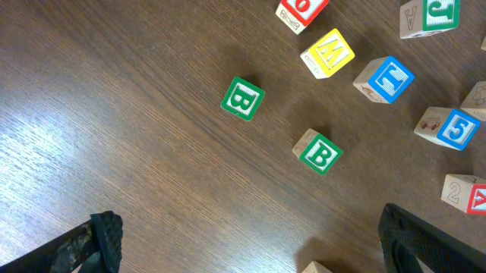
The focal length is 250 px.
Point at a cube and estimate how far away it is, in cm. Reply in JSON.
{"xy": [448, 127], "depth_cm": 22.0}
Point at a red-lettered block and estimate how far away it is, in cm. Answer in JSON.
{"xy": [298, 21], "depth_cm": 20.6}
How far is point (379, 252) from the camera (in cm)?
27.7
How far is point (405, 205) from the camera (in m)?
0.266
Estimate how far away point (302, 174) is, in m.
0.259
